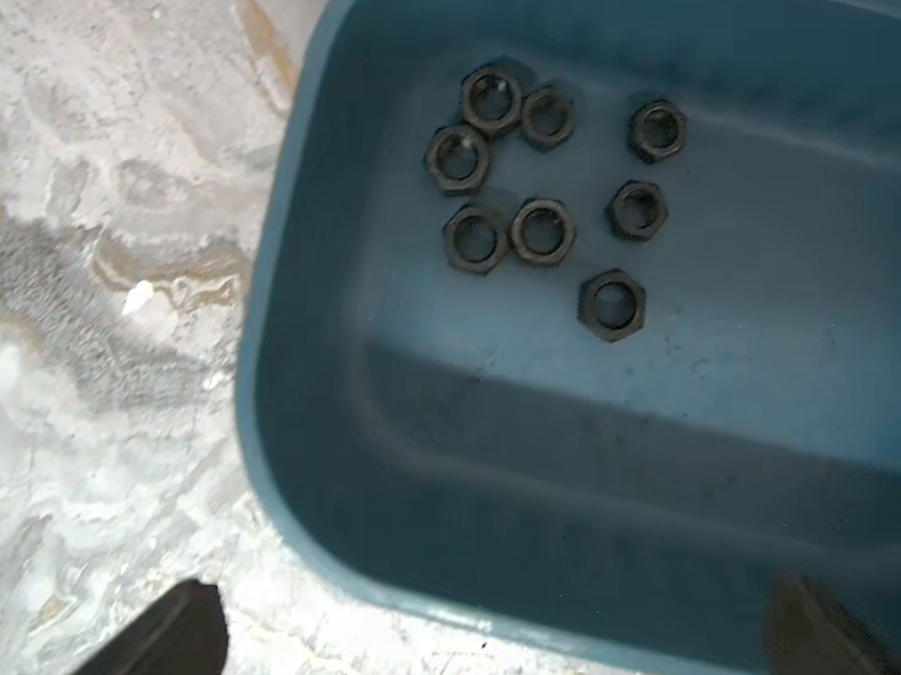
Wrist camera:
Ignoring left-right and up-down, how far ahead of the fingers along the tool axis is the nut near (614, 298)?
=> About 119 millimeters, forward only.
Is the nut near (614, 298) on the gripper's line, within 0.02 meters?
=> nope
